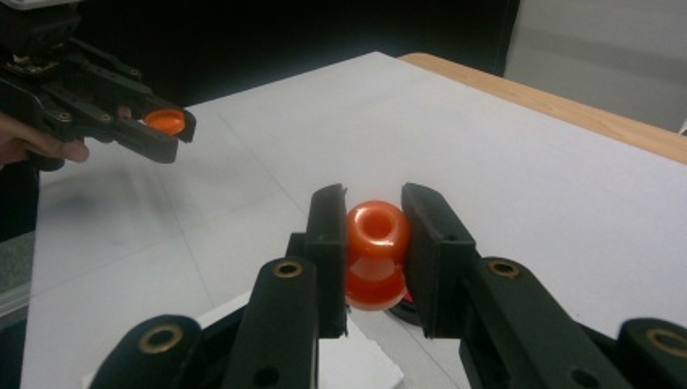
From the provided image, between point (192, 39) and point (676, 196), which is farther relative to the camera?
point (192, 39)

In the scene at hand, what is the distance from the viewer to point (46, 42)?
23.0 centimetres

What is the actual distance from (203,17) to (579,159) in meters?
0.510

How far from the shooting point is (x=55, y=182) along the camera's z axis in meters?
0.359

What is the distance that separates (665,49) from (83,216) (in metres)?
1.716

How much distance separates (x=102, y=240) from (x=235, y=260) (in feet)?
0.396

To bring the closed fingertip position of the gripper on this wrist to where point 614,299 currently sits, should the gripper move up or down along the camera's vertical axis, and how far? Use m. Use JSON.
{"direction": "down", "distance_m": 0.057}

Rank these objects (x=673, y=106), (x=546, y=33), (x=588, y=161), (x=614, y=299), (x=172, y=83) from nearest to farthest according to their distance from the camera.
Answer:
(x=614, y=299)
(x=588, y=161)
(x=172, y=83)
(x=673, y=106)
(x=546, y=33)

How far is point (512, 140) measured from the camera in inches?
14.12

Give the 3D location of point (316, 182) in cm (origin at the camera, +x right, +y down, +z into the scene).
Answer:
(-2.4, -1.1, 32.7)

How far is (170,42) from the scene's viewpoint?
0.484 m

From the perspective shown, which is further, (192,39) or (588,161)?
(192,39)

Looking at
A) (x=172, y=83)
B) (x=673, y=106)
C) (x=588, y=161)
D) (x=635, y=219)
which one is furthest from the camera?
(x=673, y=106)

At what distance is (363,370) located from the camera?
191 millimetres

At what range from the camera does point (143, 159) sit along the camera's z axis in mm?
380

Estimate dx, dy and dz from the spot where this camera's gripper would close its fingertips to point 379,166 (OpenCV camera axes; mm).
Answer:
(27, -33, 228)

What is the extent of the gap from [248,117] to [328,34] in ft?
1.028

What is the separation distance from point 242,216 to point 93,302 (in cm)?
11.8

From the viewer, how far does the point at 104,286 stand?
0.820ft

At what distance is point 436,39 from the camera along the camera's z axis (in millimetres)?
1029

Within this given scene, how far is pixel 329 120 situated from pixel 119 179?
0.232m

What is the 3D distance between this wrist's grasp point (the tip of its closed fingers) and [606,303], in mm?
190

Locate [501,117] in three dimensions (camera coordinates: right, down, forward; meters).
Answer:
(0.180, -0.087, 0.397)

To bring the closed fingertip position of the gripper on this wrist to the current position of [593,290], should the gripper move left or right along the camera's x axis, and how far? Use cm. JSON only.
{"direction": "right", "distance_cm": 14.8}

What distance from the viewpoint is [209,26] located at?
51.3 cm

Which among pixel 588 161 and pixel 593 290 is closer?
pixel 593 290

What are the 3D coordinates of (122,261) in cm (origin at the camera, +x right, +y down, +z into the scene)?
(-16.8, 5.2, 26.7)
